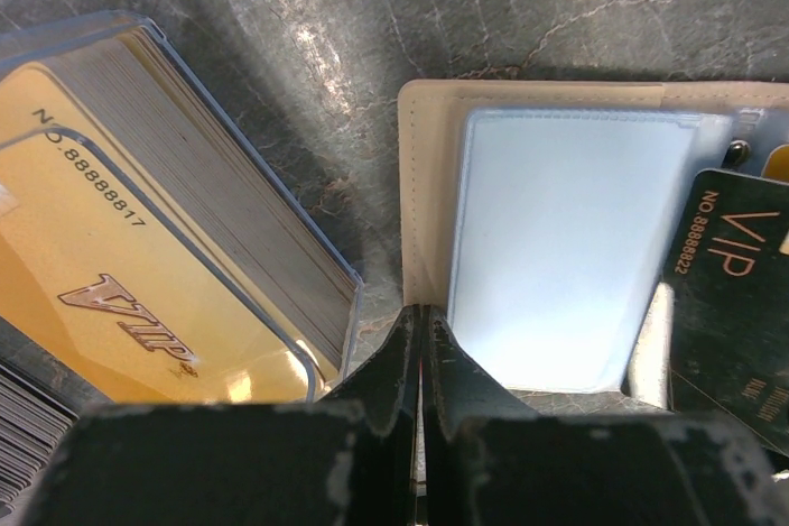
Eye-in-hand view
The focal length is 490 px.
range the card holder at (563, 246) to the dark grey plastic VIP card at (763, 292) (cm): 5
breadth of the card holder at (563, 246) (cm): 6
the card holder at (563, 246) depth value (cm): 13
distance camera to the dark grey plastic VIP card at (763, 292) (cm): 12
